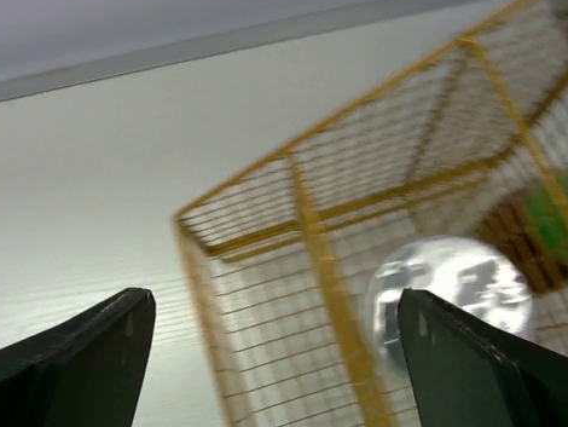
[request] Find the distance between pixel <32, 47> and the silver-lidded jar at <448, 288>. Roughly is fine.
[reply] 431mm
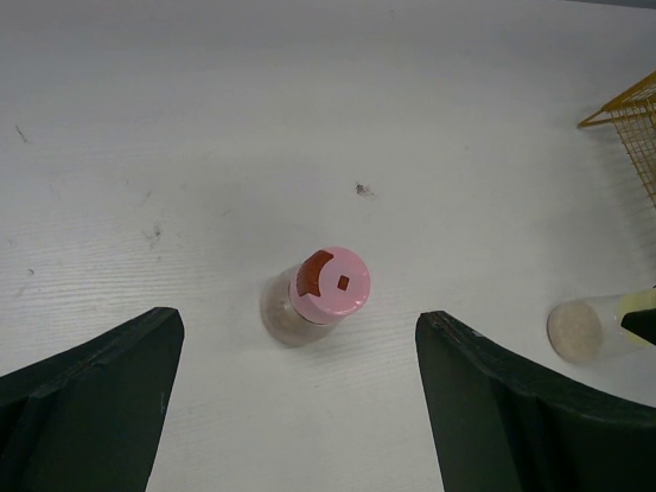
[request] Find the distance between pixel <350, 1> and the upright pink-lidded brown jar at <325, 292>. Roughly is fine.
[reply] 376mm
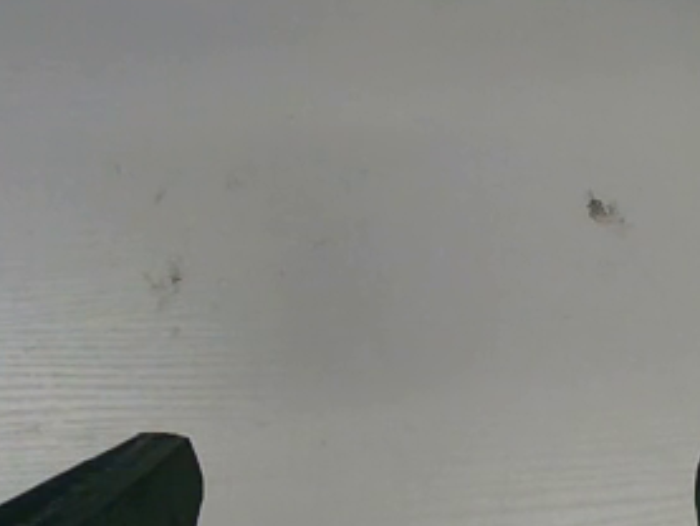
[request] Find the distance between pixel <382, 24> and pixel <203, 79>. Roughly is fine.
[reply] 87mm
